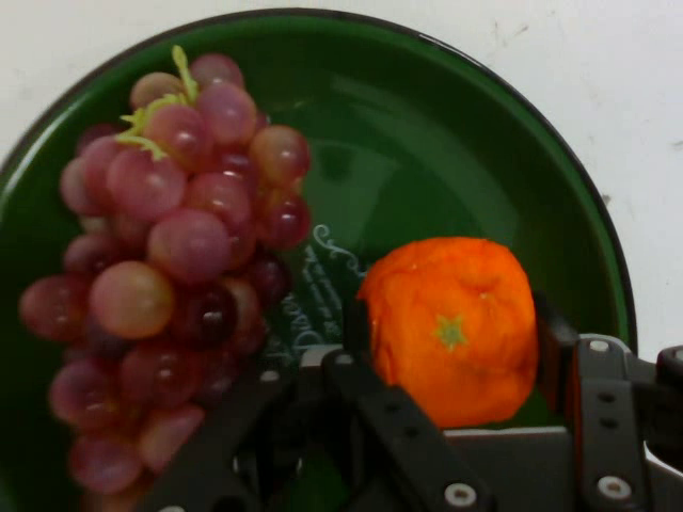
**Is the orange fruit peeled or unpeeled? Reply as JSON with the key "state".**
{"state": "unpeeled"}

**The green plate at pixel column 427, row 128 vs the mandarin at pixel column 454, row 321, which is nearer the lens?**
The mandarin

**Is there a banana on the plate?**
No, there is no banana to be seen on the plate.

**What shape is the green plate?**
The green plate is round.

